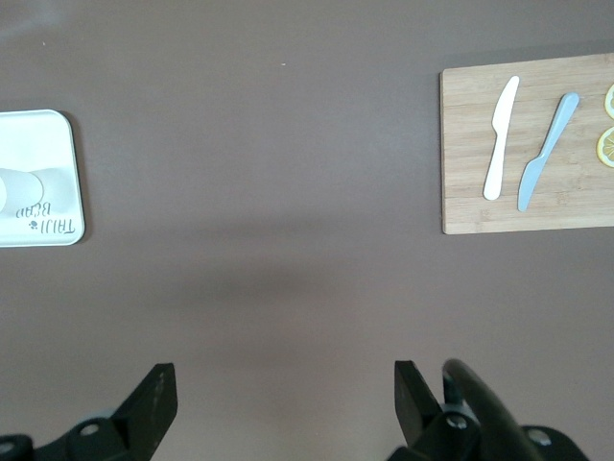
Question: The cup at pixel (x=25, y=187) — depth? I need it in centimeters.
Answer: 57.5 centimeters

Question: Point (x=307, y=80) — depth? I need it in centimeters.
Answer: 55.5 centimeters

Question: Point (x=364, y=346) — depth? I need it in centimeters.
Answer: 60.9 centimeters

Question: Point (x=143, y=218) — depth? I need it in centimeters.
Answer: 61.0 centimeters

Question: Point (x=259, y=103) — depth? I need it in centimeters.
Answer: 56.6 centimeters

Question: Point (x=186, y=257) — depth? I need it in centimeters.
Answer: 61.4 centimeters

